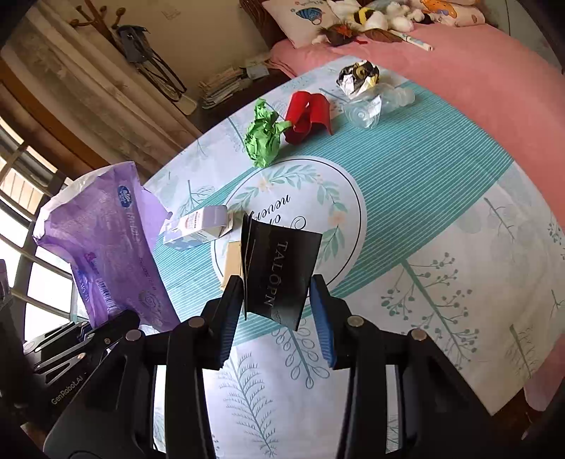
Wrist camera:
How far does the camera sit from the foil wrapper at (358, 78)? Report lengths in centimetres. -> 27.0 centimetres.
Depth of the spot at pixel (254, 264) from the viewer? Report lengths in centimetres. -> 12.1 centimetres.
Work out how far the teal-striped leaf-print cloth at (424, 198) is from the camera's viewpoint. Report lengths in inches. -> 7.5 inches.
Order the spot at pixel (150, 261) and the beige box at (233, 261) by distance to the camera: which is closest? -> The spot at pixel (150, 261).
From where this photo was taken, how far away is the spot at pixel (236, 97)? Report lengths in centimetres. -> 95.4 centimetres.
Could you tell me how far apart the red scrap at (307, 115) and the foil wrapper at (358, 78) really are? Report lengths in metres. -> 0.115 metres.
